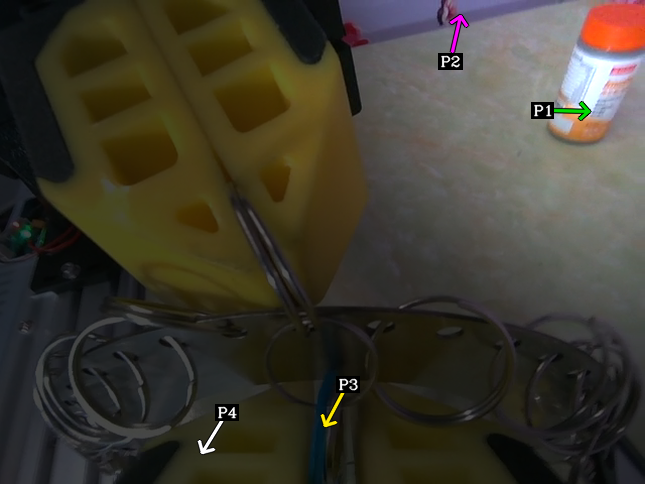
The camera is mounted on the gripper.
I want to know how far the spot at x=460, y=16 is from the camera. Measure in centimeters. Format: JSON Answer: {"answer_cm": 67.5}
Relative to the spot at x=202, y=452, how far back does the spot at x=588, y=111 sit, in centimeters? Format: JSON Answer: {"answer_cm": 28.9}
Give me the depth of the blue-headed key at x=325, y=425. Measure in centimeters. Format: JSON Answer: {"answer_cm": 6.9}
